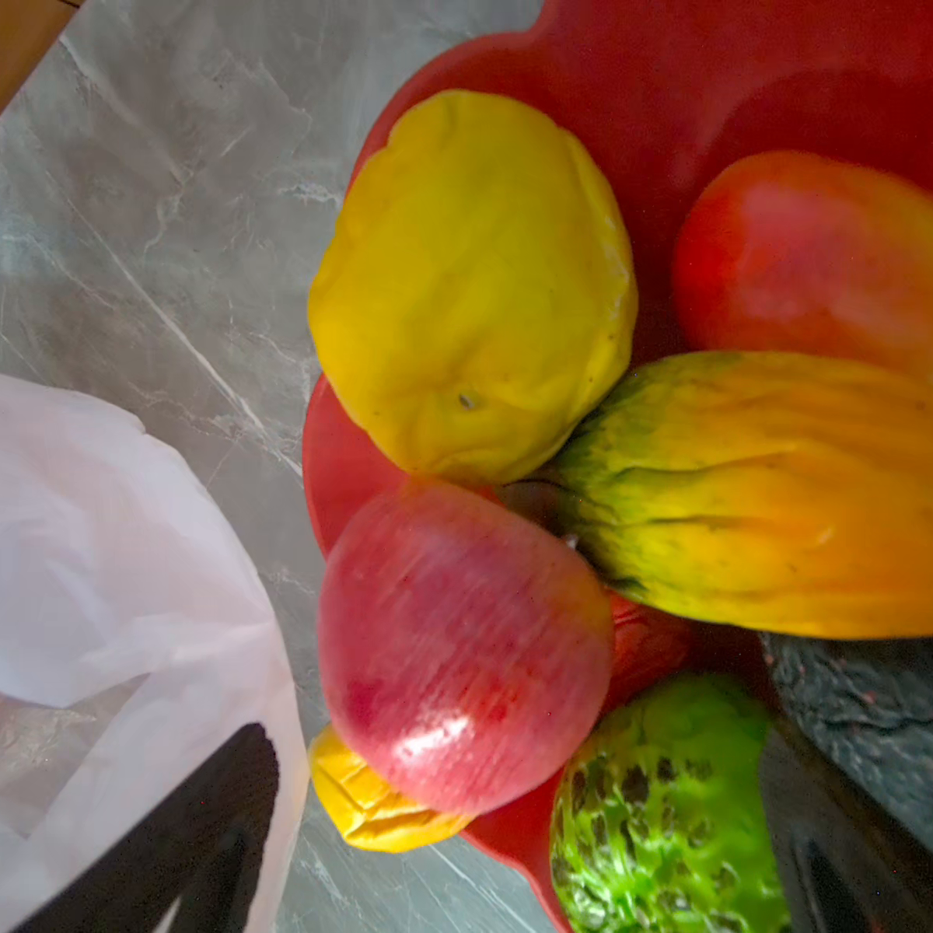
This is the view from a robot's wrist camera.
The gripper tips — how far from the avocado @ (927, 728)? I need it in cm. approx 7.6 centimeters
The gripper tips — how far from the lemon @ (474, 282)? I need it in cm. approx 7.8 centimeters
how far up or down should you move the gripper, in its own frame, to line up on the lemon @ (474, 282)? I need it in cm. up: 7.1 centimeters
